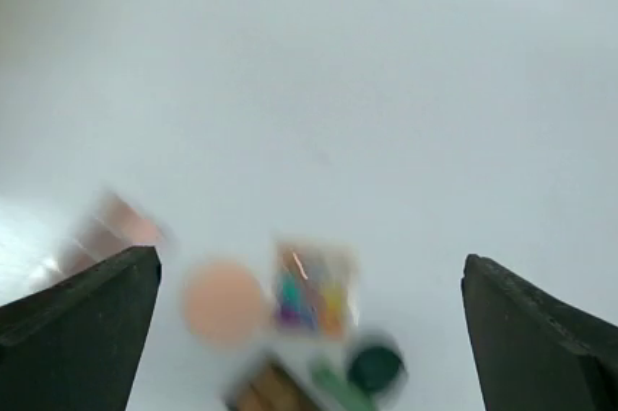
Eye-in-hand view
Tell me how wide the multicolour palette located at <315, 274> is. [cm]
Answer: 6.0 centimeters
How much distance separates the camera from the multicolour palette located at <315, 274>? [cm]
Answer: 45.2 centimeters
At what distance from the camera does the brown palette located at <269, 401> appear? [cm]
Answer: 42.1 centimeters
